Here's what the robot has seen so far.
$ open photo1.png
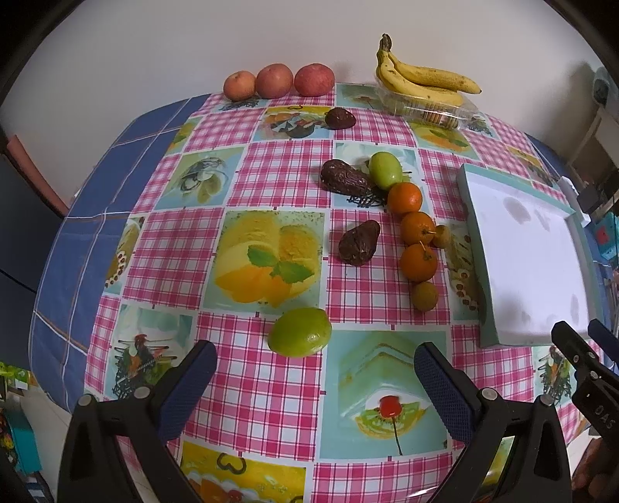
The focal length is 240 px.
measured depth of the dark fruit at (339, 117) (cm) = 28.0
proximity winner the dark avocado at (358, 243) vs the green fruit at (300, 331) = green fruit
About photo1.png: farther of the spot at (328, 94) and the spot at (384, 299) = spot at (328, 94)
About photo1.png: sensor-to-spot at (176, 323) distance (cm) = 20.4
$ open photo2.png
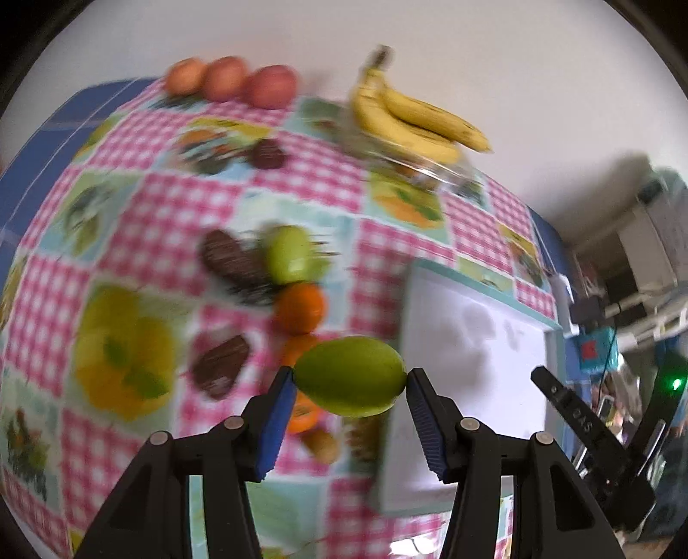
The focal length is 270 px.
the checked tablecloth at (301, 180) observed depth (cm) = 25.3
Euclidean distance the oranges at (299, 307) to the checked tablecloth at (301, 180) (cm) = 15.0
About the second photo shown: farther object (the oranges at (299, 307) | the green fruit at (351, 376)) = oranges
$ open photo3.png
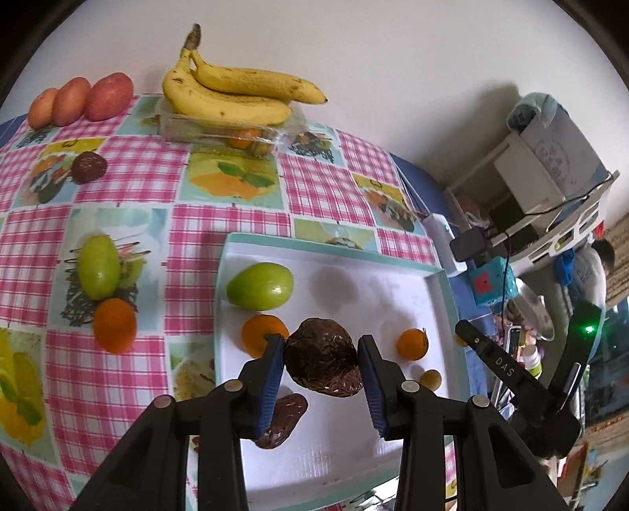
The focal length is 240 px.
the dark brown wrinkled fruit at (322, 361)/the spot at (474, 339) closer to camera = dark brown wrinkled fruit at (322, 361)
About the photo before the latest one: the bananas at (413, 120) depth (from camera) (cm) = 27.1
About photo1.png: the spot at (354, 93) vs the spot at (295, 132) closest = spot at (295, 132)
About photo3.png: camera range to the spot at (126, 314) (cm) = 12.5
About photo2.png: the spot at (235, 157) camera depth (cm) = 23.7
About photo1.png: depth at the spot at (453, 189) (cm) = 26.1
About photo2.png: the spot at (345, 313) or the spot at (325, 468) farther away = spot at (345, 313)
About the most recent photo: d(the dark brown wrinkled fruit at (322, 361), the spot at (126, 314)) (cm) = 13.5
